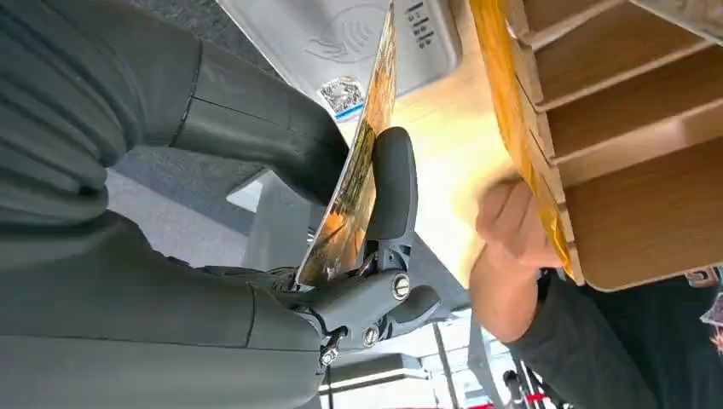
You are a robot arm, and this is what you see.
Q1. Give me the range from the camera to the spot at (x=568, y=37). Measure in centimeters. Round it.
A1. About 14 cm from the camera.

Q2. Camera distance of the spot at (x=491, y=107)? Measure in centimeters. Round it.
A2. Close to 27 cm.

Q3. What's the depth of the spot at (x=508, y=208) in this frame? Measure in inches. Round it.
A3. 15 in or so.

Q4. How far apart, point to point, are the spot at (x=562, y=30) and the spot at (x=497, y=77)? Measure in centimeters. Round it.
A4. Around 7 cm.

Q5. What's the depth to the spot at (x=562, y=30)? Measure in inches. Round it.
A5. I'd say 5 in.

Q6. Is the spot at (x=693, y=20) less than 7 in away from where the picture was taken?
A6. yes

